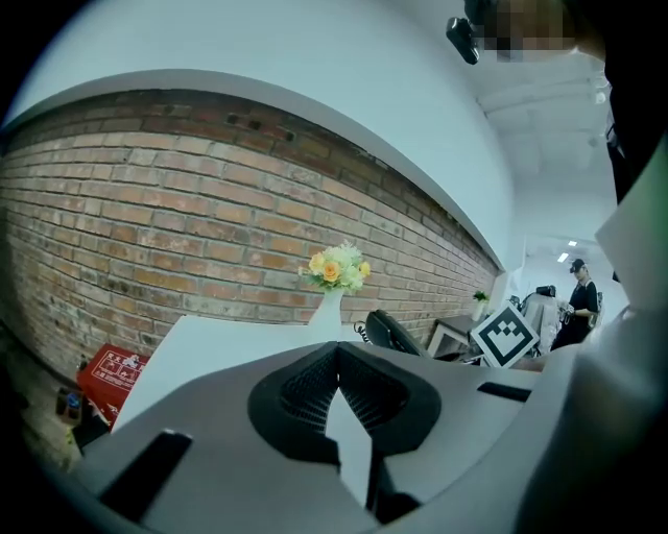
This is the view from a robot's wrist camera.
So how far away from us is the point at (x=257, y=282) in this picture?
The camera sees the point at (x=257, y=282) at a depth of 45 cm.

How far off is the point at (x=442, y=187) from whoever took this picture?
The camera sees the point at (x=442, y=187) at a depth of 55 cm.

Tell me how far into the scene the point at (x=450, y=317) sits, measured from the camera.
The depth at the point at (x=450, y=317) is 108 cm.

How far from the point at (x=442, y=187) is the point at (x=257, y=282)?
From the point at (x=257, y=282) to the point at (x=442, y=187) it is 80 cm.

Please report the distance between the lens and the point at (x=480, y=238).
From the lens, the point at (x=480, y=238) is about 92 cm away.

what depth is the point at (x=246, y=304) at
From where the picture was taken, the point at (x=246, y=304) is about 45 cm away.

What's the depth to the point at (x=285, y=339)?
In this image, the depth of the point at (x=285, y=339) is roughly 44 cm.

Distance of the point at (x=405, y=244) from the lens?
From the look of it, the point at (x=405, y=244) is 70 cm from the camera.

